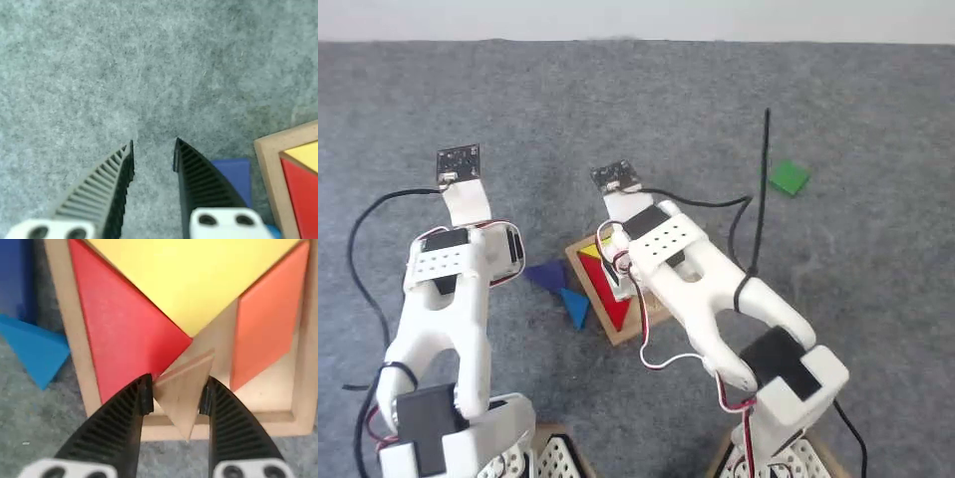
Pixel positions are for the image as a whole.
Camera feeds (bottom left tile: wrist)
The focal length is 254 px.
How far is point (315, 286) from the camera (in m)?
0.121
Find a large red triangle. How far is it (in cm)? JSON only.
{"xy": [118, 333], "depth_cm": 12.9}
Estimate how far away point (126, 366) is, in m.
0.136
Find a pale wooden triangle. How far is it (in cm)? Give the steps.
Location: (184, 375)
Edge pixels: (155, 381), (201, 395)
Span in pixels = √((201 - 155)² + (395 - 381)²) = 48 px
Physical span ≈ 2.5 cm
Depth = focal length × physical span / span in pixels = 254 × 2.5 / 48 = 13.2 cm
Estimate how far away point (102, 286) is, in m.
0.120
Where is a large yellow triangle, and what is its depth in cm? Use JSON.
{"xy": [191, 270], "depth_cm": 11.8}
